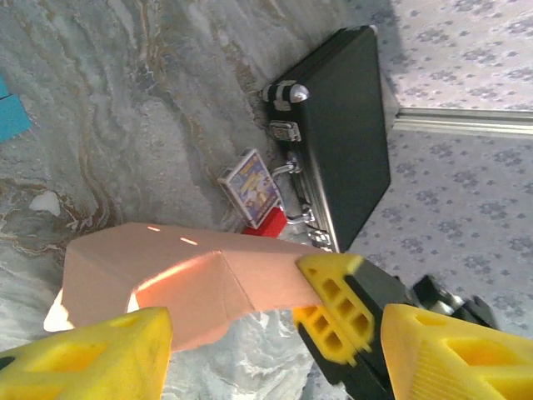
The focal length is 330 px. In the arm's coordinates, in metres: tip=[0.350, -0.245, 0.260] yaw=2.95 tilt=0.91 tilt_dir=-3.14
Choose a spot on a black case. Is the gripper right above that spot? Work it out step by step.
Black case: pixel (325, 106)
Going straight down, the gripper lands at: (21, 189)
Offset right in the picture ≈ 0.305 m
Offset up in the picture ≈ 0.054 m
Picture right, in the arm's axes = (cos(yaw), sin(yaw)) = (cos(2.95), sin(2.95)) = (-0.982, 0.190)
Picture up, in the arm's axes = (-sin(yaw), cos(yaw)) = (-0.190, -0.982)
Move = offset right × picture right + offset up × picture up = 0.305 × (-0.982, 0.190) + 0.054 × (-0.190, -0.982) = (-0.310, 0.005) m
Target = tip + move = (0.350, -0.245) + (-0.310, 0.005) = (0.040, -0.240) m
Length of the move = √((-0.310)² + 0.005²) = 0.310 m
Lined up (within 0.02 m)? 0.310 ≥ 0.02, so no
